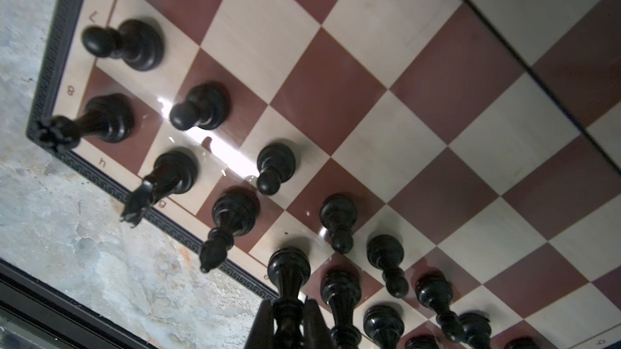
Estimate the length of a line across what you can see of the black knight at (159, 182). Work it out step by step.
True size ≈ 3.1 cm
Endpoints: (124, 206), (194, 159)
Size in the image = √((194 − 124)² + (206 − 159)²) = 84 px
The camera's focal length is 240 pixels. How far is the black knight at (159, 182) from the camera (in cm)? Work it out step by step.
Depth = focal length × true size ÷ size in the image = 240 × 3.1 ÷ 84 = 8.9 cm
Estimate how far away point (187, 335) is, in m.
0.176
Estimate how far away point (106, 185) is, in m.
0.115
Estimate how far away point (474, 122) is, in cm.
8.7
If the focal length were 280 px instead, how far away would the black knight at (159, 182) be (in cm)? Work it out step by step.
Depth = focal length × true size ÷ size in the image = 280 × 3.1 ÷ 84 = 10.3 cm
